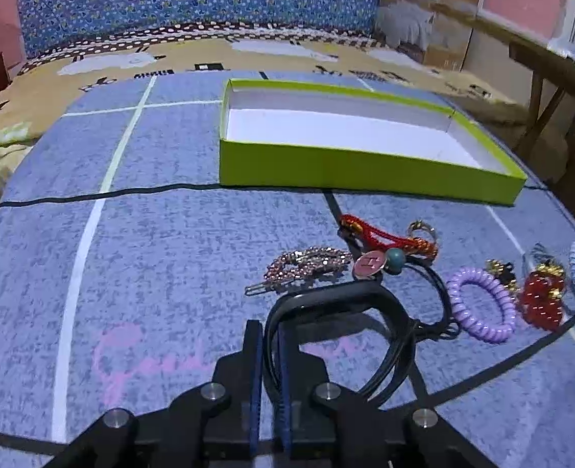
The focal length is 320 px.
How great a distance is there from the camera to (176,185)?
20.7 centimetres

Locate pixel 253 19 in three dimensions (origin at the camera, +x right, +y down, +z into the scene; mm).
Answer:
(-139, -981, 1191)

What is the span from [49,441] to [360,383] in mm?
137

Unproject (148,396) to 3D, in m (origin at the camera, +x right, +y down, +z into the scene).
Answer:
(-0.055, 0.065, 0.105)

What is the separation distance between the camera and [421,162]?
0.210 meters

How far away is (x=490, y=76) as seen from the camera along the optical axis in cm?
111.4

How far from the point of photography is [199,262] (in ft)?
0.529

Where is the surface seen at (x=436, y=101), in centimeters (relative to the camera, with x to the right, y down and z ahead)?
(25.3, -22.4, 45.6)

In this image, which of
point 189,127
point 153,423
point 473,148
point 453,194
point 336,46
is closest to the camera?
point 153,423

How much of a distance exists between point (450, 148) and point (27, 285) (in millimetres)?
404

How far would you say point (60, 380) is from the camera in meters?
0.099

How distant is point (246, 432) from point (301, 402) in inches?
0.68

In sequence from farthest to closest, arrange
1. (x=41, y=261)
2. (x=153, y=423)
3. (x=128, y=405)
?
(x=41, y=261) → (x=128, y=405) → (x=153, y=423)

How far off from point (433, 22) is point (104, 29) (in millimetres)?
1393

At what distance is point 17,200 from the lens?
17.4 centimetres

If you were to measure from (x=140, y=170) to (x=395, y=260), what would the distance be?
0.189 metres

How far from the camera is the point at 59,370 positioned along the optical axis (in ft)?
0.336

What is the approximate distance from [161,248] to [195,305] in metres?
0.043

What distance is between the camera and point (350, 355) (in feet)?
0.432

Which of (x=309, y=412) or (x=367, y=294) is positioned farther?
(x=367, y=294)

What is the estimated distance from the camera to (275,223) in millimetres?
190

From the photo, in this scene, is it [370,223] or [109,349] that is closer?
[109,349]

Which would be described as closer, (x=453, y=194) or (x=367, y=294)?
(x=367, y=294)
